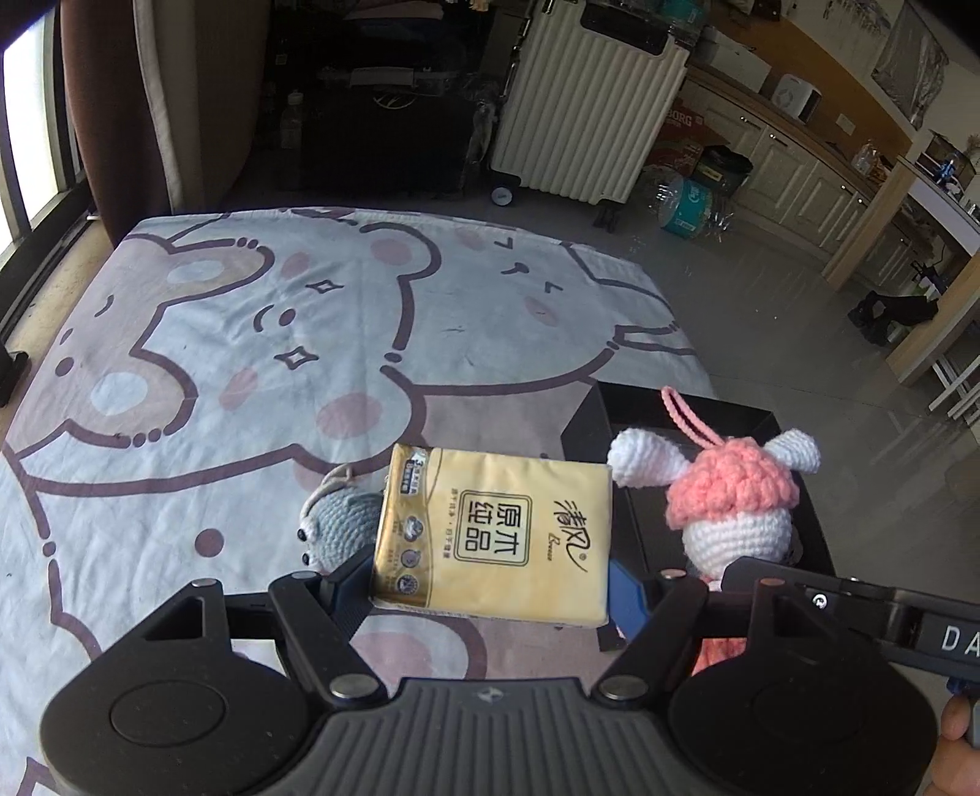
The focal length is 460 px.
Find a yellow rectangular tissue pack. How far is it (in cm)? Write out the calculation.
Position in the image: (478, 534)
Endpoints: (380, 525), (608, 547)
Span in pixels = √((608 − 380)² + (547 − 525)²) = 229 px
Actual span ≈ 6.5 cm
Depth = focal length × actual span / span in pixels = 460 × 6.5 / 229 = 13.1 cm
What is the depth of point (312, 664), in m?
0.067
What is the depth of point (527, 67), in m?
0.684
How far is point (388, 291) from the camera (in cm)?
42.1
